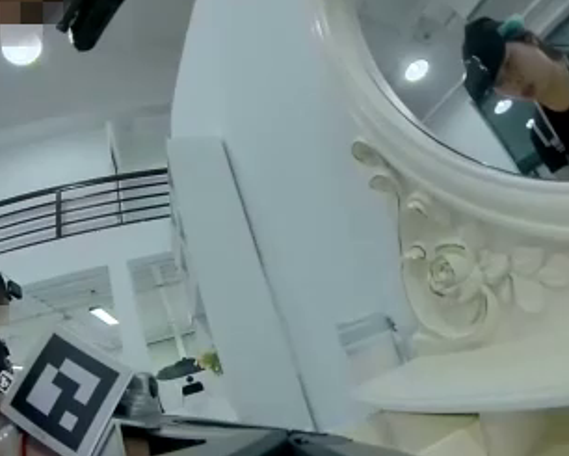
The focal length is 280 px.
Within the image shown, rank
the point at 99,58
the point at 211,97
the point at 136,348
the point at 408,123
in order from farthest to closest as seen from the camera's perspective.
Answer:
the point at 99,58 → the point at 136,348 → the point at 211,97 → the point at 408,123

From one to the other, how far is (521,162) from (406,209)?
14.6 cm

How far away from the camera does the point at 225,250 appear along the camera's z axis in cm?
103.7

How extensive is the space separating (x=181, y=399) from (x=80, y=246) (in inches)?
89.62

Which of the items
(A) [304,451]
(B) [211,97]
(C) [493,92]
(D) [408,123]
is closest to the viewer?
(A) [304,451]

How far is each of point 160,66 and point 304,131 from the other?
180.64 inches

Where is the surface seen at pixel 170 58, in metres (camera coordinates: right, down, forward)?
(-1.749, -2.707, 4.079)

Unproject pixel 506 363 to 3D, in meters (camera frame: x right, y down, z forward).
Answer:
(0.196, 0.109, 0.186)

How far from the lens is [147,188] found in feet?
11.970

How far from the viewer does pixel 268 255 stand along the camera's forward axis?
38.92 inches

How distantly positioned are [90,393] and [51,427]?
0.097ft

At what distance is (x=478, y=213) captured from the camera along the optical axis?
257 mm

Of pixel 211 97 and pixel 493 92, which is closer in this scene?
pixel 493 92

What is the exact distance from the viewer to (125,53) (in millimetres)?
3760

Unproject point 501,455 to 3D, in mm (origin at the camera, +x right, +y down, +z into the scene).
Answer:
(176, 170, 141)

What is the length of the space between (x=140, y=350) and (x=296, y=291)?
2.556m

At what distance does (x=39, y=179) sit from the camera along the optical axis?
336.2cm

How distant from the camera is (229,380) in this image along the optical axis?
0.809 m

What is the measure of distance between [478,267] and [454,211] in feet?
0.223

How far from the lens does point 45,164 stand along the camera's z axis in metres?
3.512

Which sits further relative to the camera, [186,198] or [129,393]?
[186,198]

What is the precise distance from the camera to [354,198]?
1.761ft

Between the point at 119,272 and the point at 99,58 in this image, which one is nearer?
the point at 119,272
